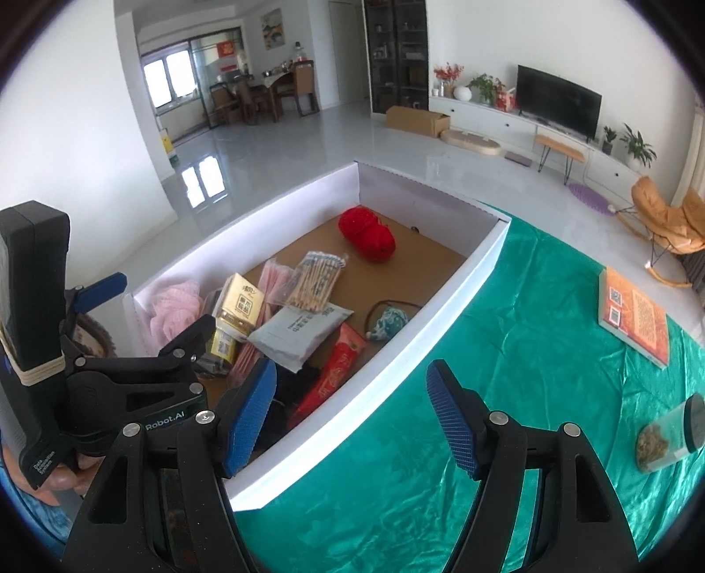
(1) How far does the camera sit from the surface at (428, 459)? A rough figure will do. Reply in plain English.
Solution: 0.2 m, roughly.
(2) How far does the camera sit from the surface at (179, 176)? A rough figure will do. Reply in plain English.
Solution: 2.4 m, roughly.
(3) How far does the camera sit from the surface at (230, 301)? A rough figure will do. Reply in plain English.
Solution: 0.3 m, roughly.
